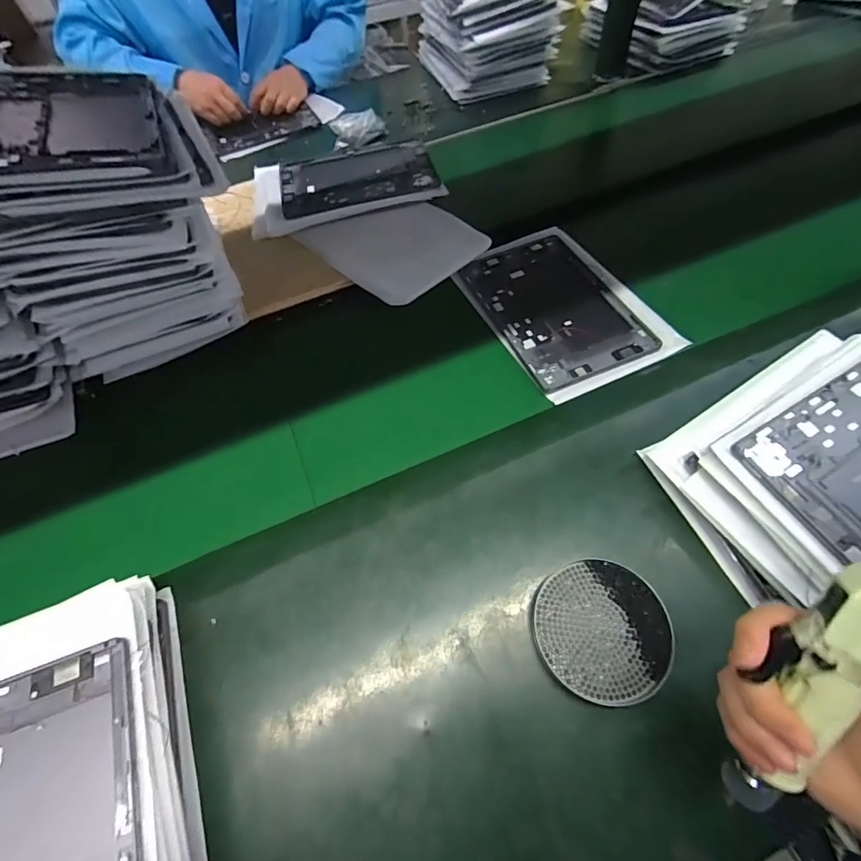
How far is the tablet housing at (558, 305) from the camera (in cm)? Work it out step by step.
Opposite edges: (457, 273), (660, 345)
True span ~ 29.8 cm
Span in the image = sqrt((660 - 457)**2 + (345 - 273)**2) = 215 px
Focal length ~ 430 px
Depth = focal length * true span / span in the image = 430 * 29.8 / 215 = 59.6 cm
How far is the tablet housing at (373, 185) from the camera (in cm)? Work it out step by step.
Opposite edges: (281, 197), (435, 168)
True span ~ 27.1 cm
Span in the image = sqrt((435 - 281)**2 + (197 - 168)**2) = 157 px
Depth = focal length * true span / span in the image = 430 * 27.1 / 157 = 74.2 cm
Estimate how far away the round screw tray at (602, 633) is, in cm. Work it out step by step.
Opposite edges: (601, 559), (601, 706)
True span ~ 13.1 cm
Span in the image = 706 - 559 = 147 px
Depth = focal length * true span / span in the image = 430 * 13.1 / 147 = 38.3 cm
